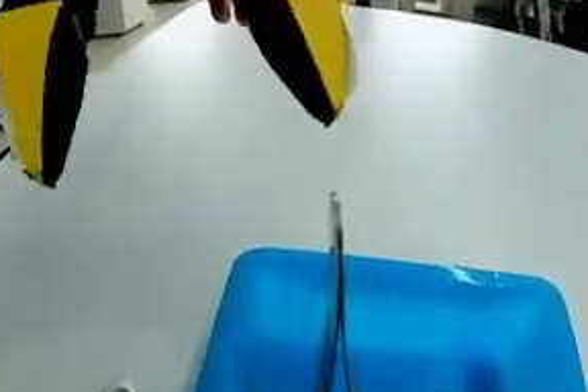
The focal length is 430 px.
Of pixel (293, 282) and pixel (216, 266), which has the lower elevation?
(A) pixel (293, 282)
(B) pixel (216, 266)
B
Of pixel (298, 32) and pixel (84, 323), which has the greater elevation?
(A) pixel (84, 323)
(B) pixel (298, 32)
B
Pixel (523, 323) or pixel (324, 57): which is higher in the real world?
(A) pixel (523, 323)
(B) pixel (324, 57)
B
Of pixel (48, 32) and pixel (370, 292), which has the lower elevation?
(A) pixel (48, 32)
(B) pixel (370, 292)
B
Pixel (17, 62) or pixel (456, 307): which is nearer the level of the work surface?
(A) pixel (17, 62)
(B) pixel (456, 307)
B
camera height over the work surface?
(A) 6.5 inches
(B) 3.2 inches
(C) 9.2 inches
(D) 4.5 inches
A
